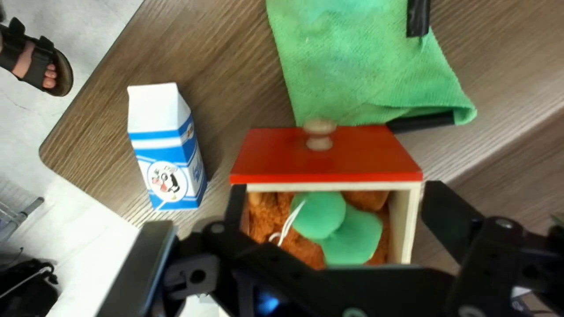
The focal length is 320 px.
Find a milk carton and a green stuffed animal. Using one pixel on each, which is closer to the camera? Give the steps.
Milk carton: pixel (169, 151), depth: about 24.9 cm
Green stuffed animal: pixel (326, 224), depth: about 21.1 cm
Compare the depths: 21.1 < 24.9
Closer: green stuffed animal
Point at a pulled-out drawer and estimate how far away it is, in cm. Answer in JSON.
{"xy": [370, 151], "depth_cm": 21.7}
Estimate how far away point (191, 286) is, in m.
0.103
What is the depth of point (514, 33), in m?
0.227
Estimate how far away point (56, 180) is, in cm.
119.4
